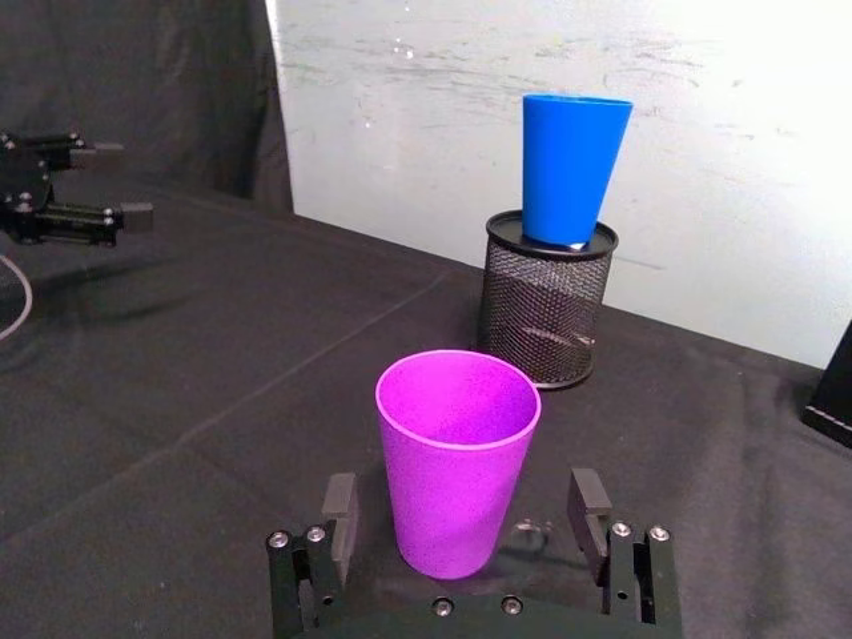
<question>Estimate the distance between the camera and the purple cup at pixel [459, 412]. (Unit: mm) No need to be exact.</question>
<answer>Close to 240 millimetres.</answer>
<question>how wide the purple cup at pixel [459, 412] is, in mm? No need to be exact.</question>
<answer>I'd put it at 52 millimetres.</answer>
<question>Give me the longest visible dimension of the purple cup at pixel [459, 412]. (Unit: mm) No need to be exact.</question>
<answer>94 millimetres or so.</answer>
